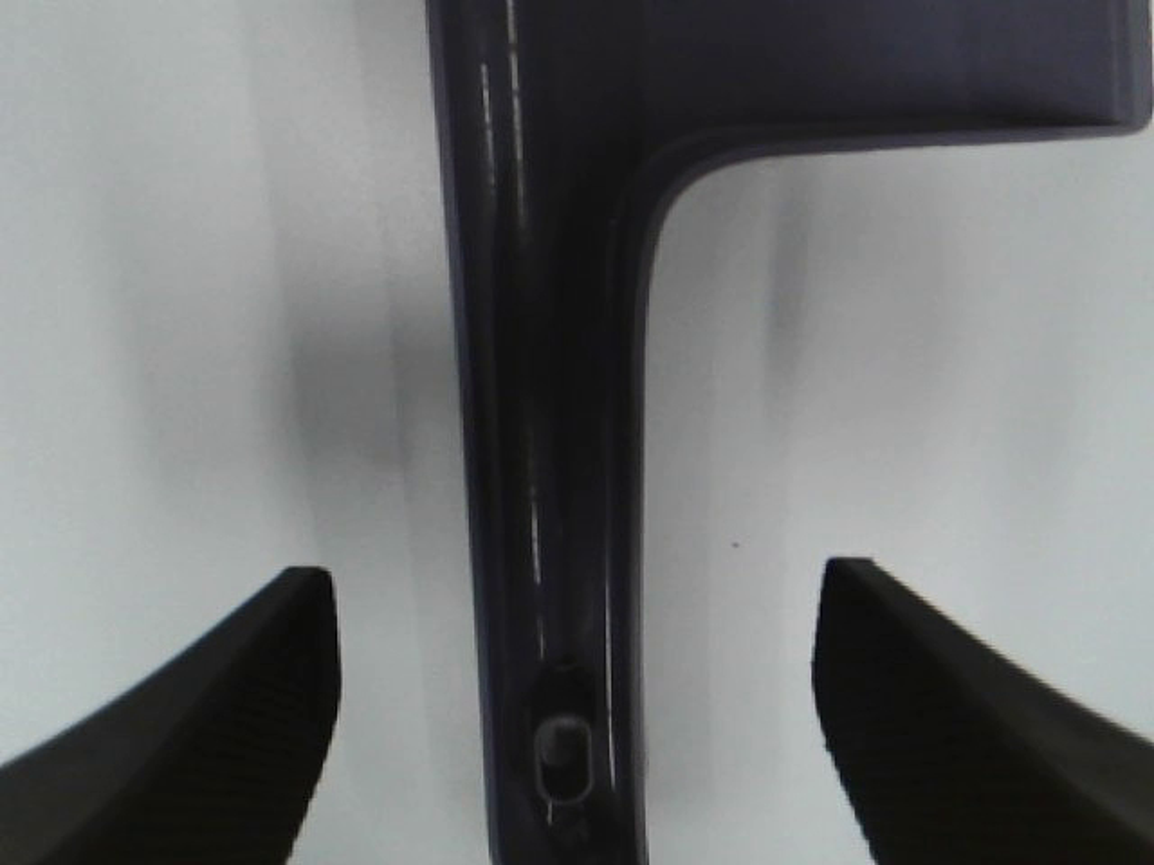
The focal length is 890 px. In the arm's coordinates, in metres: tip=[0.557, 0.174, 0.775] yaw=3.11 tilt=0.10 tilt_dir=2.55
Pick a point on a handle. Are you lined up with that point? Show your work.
Handle: at (543, 361)
Where the gripper would land: (550, 475)
Gap right in the picture: about -0.002 m
Gap up in the picture: about 0.021 m
Picture right, in the arm's axes = (cos(yaw), sin(yaw)) = (cos(3.11), sin(3.11)) = (-1.000, 0.032)
Picture up, in the arm's axes = (-sin(yaw), cos(yaw)) = (-0.032, -1.000)
Move = gap right * picture right + gap up * picture up = -0.002 * (-1.000, 0.032) + 0.021 * (-0.032, -1.000) = (0.001, -0.021) m
Goal = tip + move = (0.557, 0.174) + (0.001, -0.021) = (0.558, 0.153) m
Distance to move = sqrt(0.001^2 + (-0.021)^2) = 0.021 m
Lined up (within 0.02 m)? 0.021 >= 0.02, so no
